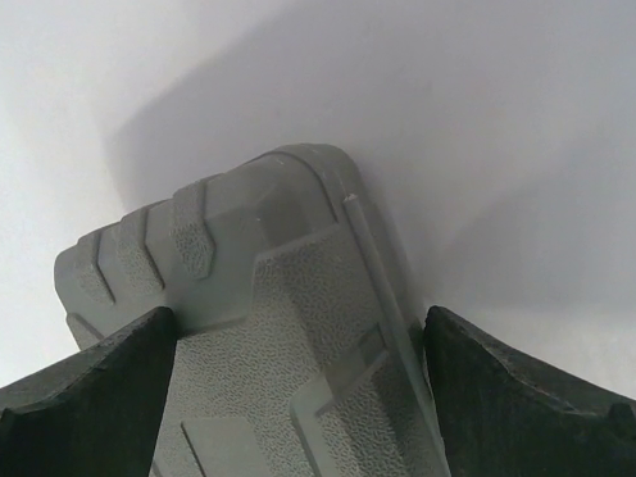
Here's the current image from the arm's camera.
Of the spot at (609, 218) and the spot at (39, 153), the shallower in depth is the spot at (609, 218).
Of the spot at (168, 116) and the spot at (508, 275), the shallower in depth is the spot at (508, 275).
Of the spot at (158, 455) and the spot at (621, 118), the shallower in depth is the spot at (621, 118).
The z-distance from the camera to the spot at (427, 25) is 13.8 centimetres.
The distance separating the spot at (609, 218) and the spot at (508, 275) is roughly 3.0 centimetres.
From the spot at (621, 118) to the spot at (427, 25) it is 5.4 centimetres.
